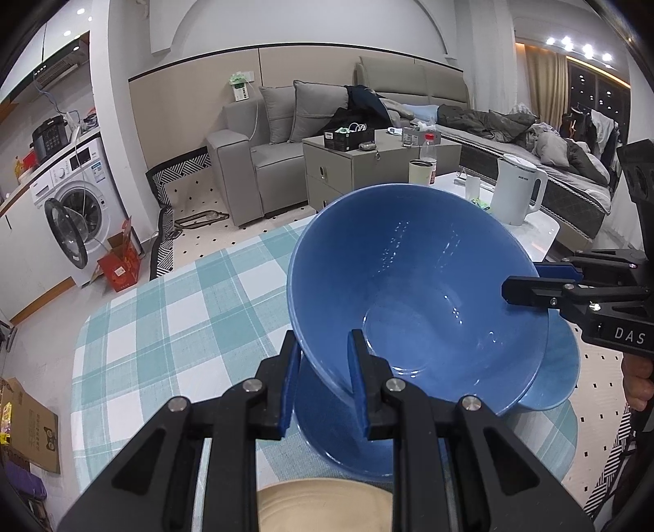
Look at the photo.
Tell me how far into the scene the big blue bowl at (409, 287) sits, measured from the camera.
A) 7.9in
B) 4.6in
A
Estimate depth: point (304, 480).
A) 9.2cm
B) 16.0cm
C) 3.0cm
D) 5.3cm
B
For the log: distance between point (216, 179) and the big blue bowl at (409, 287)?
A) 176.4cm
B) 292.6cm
A
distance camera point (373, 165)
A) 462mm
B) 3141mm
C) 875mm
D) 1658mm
C
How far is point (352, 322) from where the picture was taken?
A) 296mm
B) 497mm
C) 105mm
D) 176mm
D
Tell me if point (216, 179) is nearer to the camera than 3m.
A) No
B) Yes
B
